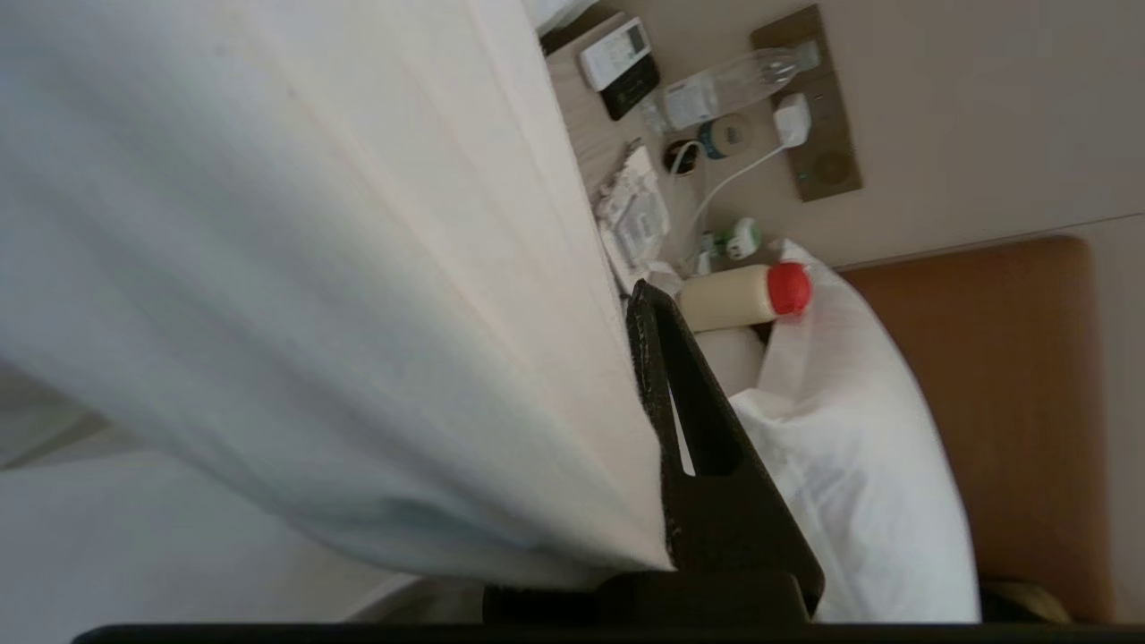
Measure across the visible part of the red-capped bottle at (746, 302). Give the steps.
Physical span: about 8.4 cm
Edge pixels: (739, 268), (752, 326)
Span in pixels = sqrt((752 - 739)^2 + (326 - 268)^2) = 59 px
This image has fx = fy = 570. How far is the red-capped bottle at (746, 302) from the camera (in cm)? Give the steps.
Distance = focal length * physical span / span in pixels = 570 * 8.4 / 59 = 81.2 cm
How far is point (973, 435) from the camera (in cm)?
93.2
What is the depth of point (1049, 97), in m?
0.713
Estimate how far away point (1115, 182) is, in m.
0.726
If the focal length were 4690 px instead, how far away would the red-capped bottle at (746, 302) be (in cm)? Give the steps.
Distance = focal length * physical span / span in pixels = 4690 * 8.4 / 59 = 667.7 cm
